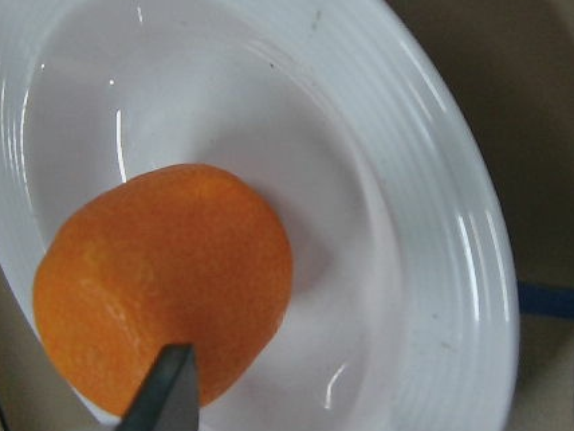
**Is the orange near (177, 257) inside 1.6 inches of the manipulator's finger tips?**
no

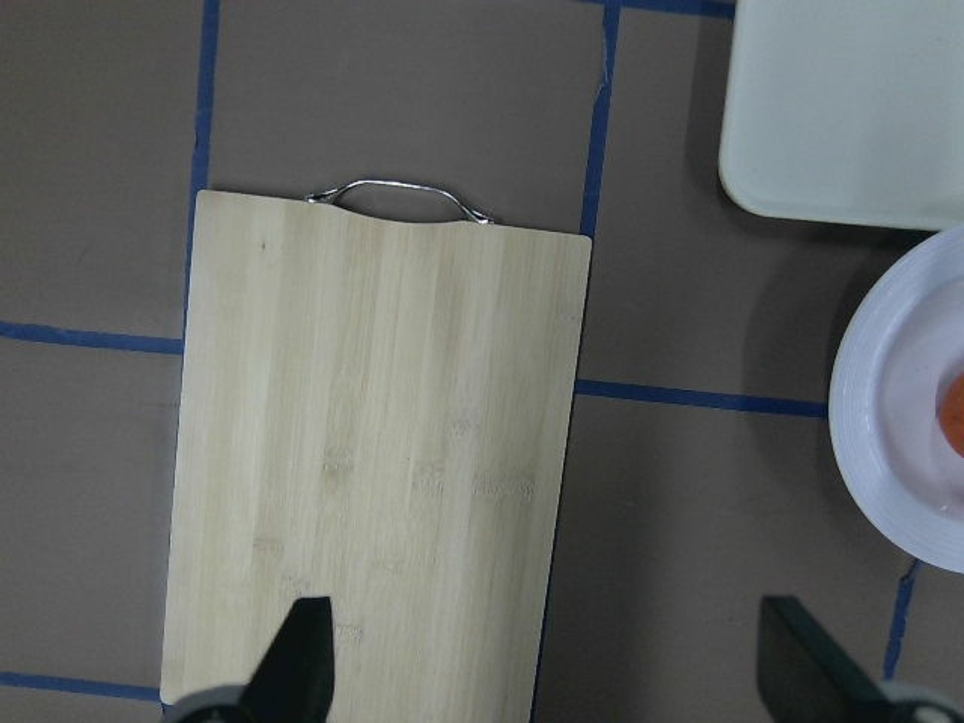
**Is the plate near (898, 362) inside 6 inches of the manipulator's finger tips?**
no

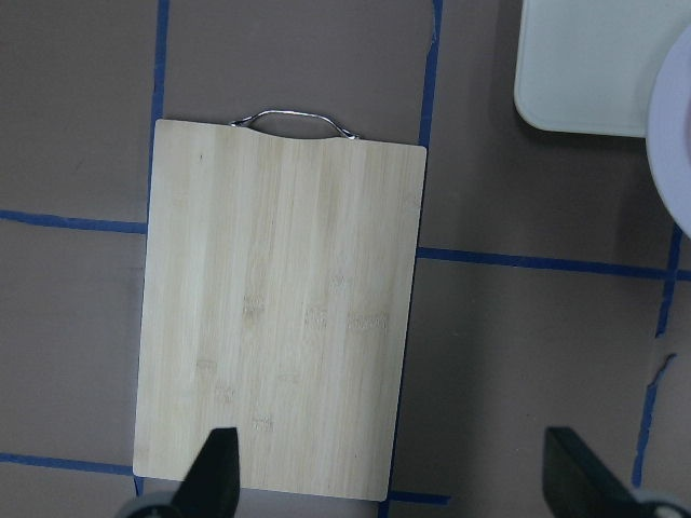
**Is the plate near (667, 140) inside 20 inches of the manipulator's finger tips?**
yes

